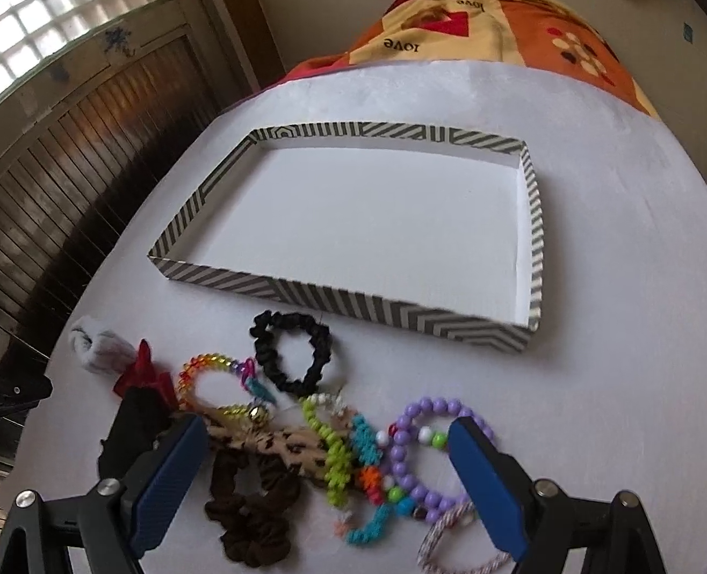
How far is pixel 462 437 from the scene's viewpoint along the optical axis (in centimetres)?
9.7

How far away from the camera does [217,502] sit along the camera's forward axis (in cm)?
14.6

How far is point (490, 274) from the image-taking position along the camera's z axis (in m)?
0.242

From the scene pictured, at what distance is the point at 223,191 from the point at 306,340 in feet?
0.752

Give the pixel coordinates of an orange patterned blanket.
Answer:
[474, 20]

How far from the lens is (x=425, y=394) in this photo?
0.644 ft

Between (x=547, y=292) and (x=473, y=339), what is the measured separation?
82mm

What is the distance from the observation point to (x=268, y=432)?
0.178 meters

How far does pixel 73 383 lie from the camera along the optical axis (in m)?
0.243

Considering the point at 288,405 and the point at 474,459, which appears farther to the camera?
the point at 288,405

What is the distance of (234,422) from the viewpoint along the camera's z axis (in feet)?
0.607

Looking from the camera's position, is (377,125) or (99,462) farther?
(377,125)

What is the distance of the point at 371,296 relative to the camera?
0.659 feet

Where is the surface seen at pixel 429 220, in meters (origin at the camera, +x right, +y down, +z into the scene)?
(0.067, -0.060, 0.283)

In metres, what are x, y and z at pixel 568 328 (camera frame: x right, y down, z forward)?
(0.160, 0.025, 0.205)

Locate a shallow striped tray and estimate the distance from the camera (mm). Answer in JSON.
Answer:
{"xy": [340, 305], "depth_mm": 225}

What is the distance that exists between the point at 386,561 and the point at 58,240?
1.852 feet

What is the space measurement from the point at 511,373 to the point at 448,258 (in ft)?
0.341

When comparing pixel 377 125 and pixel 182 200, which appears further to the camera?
pixel 182 200
